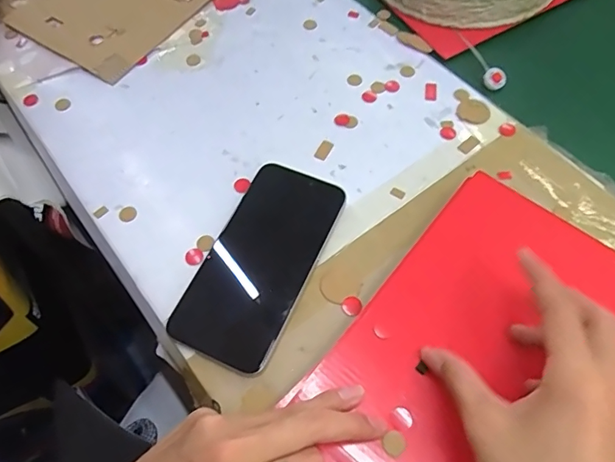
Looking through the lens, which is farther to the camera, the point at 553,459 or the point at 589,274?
the point at 589,274

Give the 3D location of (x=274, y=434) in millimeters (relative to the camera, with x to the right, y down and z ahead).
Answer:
(-17, 103, 240)

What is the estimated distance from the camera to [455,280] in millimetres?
320

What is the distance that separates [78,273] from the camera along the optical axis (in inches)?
41.40

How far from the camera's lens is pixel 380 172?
0.393m

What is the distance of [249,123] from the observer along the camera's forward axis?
0.420 meters

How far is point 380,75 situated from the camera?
44.5 cm

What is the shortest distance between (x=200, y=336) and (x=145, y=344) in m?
0.881

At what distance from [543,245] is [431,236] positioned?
0.078m

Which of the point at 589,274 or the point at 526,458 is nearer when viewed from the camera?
the point at 526,458

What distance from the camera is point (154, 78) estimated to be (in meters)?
0.457

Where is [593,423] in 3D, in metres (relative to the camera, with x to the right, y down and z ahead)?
(0.127, 0.086, 0.210)

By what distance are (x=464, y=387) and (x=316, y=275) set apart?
13.0cm

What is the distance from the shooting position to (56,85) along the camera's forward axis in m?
0.448

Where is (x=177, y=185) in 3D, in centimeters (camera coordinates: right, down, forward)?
(-10.9, -3.8, 39.4)

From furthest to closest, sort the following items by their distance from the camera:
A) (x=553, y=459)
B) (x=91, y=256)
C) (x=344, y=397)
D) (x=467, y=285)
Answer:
(x=91, y=256), (x=467, y=285), (x=344, y=397), (x=553, y=459)

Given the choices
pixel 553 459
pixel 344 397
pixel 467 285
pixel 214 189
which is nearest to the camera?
pixel 553 459

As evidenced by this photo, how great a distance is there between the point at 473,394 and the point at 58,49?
1.599ft

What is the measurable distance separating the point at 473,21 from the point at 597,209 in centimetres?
22.5

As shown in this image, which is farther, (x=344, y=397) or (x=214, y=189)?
(x=214, y=189)

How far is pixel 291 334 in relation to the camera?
0.325 m

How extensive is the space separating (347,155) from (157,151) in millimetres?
164

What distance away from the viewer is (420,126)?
16.48 inches
